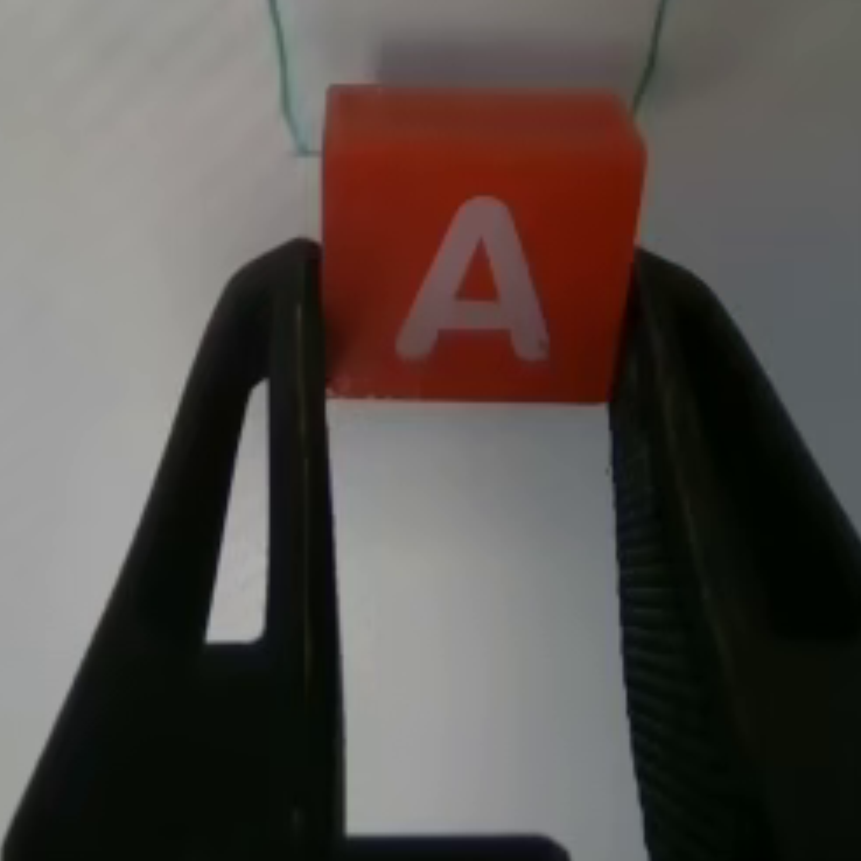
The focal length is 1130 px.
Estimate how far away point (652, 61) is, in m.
0.13
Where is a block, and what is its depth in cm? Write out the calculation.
Position in the image: (477, 180)
Edges: (324, 240), (632, 249)
Size in the image = √((632 - 324)² + (249 - 240)²) = 308 px
Actual size ≈ 3.1 cm
Distance = focal length · actual size / size in the image = 1130 · 3.1 / 308 = 11.4 cm
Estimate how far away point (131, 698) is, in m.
0.08
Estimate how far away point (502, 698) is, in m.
0.20
